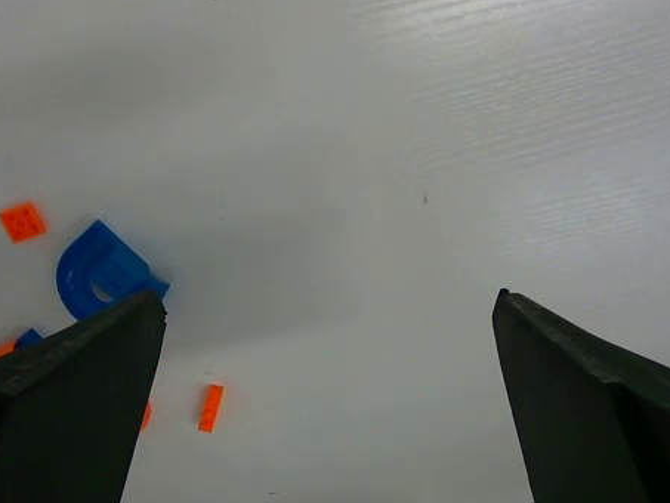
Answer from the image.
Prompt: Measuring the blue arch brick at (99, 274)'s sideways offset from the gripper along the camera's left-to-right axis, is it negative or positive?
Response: negative

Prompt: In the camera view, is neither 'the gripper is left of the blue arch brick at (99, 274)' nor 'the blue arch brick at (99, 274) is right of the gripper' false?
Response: no

